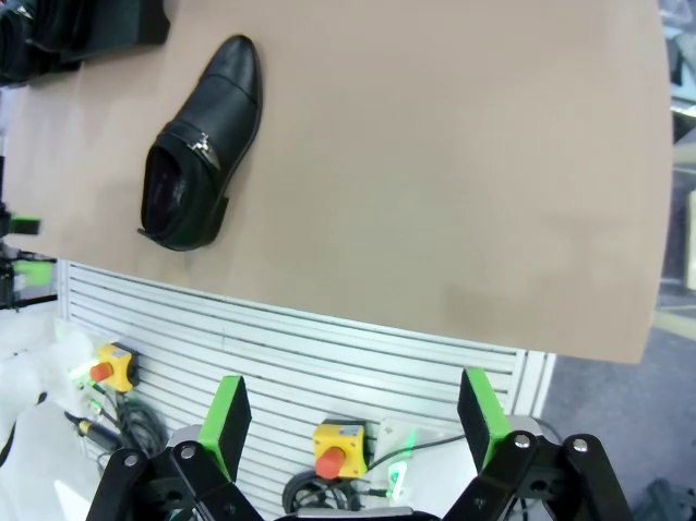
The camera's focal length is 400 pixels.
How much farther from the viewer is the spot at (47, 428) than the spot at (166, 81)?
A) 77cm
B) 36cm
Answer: B)
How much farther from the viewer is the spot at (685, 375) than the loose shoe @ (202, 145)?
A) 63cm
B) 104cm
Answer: A)
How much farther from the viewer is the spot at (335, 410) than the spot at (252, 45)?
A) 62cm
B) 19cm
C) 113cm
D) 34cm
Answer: B)
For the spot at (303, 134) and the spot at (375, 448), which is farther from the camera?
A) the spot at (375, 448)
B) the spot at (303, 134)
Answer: A)
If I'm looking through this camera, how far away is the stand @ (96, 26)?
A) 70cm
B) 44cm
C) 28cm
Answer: B)
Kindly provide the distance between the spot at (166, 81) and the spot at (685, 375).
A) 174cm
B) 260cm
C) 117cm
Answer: A)
